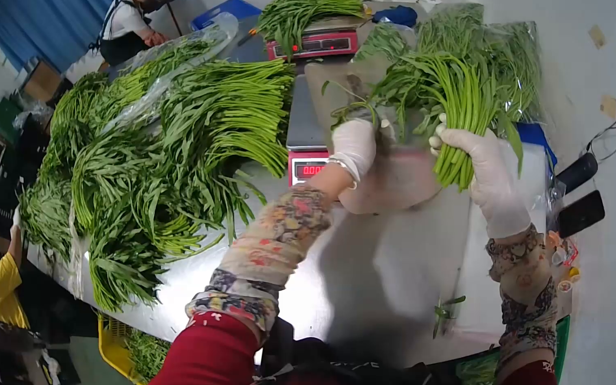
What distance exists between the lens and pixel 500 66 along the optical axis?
1.536ft

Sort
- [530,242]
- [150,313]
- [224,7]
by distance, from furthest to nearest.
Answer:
[224,7] > [150,313] > [530,242]

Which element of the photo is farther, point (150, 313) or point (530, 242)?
point (150, 313)

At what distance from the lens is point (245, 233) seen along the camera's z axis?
271 millimetres

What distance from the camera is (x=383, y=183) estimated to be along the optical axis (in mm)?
450

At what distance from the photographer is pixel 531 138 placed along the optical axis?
1.563 feet

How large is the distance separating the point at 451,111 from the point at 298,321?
472 mm

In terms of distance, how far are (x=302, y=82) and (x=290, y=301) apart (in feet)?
1.635

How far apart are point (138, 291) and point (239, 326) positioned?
536 mm

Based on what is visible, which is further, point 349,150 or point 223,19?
point 223,19

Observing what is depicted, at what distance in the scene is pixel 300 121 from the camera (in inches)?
20.66

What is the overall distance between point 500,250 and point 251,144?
21.26 inches

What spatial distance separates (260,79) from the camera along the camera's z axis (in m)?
0.587

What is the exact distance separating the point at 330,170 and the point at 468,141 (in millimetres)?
189

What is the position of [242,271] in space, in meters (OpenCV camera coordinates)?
(-0.067, 0.083, 0.243)

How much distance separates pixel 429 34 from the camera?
571 mm

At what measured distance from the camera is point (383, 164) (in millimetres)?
466

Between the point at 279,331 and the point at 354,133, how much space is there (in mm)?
297

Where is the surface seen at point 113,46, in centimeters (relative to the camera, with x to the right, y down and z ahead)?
(-158.6, -115.9, 129.2)

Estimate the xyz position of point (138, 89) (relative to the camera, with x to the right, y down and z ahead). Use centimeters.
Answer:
(-62.9, -37.2, 70.9)

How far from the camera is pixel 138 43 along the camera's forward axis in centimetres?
153.0

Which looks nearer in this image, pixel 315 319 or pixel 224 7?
pixel 315 319

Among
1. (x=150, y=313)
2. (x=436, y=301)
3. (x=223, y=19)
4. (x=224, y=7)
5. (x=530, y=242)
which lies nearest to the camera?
(x=530, y=242)
